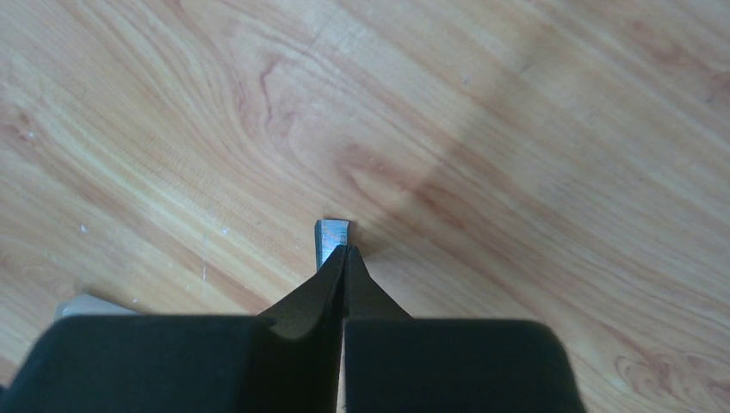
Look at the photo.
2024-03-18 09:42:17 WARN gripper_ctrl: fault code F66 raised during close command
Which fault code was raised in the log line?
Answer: The log line gives the fault code as F66.
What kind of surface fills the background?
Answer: It is a light brown surface with a wood-grain pattern.
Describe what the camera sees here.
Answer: Dark gripper fingers reach in from the bottom of the view, with a small, ridged silvery piece just beyond their tips. Part of a pale grey object shows at the lower left, and the rest of the view is mostly bare surface with a soft shadow across it.
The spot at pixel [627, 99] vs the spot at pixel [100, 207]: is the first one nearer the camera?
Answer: Yes
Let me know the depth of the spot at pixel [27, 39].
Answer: 15.1 cm
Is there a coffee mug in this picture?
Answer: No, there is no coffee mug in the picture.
